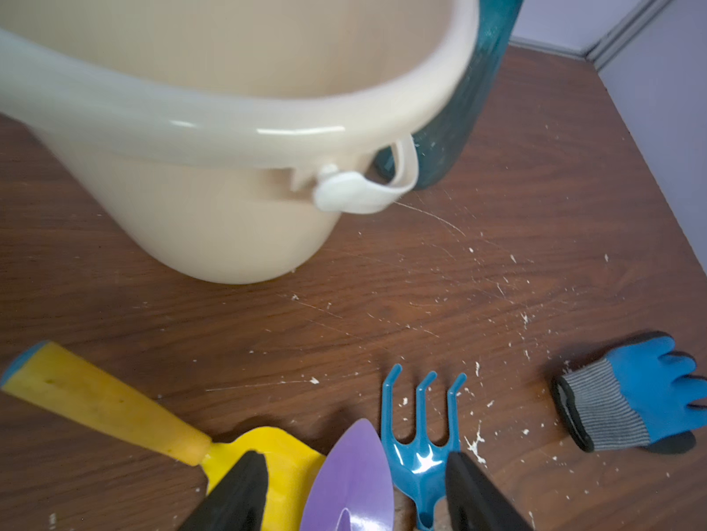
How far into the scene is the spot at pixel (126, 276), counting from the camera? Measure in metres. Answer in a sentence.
The range from the camera to the spot at pixel (126, 276) is 0.221 metres.

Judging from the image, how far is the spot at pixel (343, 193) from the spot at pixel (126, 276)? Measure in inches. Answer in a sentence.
Between the spot at pixel (343, 193) and the spot at pixel (126, 276), the distance is 8.1 inches.

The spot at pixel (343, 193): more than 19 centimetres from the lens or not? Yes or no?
no

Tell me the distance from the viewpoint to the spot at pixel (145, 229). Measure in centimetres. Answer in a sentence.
The spot at pixel (145, 229) sits 15.3 centimetres from the camera.

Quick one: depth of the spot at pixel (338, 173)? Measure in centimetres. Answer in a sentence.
From the viewpoint of this photo, the spot at pixel (338, 173) is 9.7 centimetres away.

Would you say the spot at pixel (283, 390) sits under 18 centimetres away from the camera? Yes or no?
no

